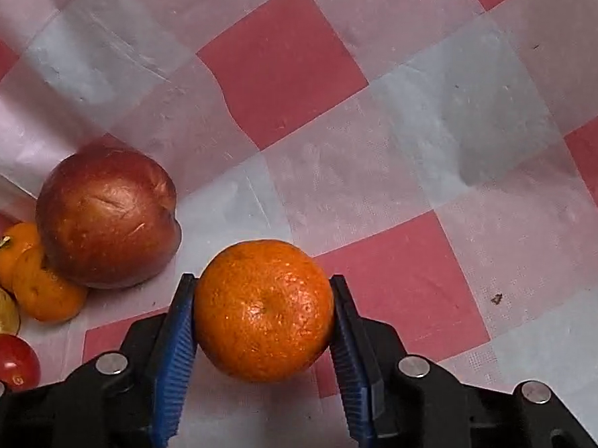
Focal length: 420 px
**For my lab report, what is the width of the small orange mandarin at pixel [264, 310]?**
37mm or so.

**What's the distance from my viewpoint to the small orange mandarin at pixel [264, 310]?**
I'd say 101mm.

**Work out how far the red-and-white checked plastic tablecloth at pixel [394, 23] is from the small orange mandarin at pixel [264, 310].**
It's about 113mm.

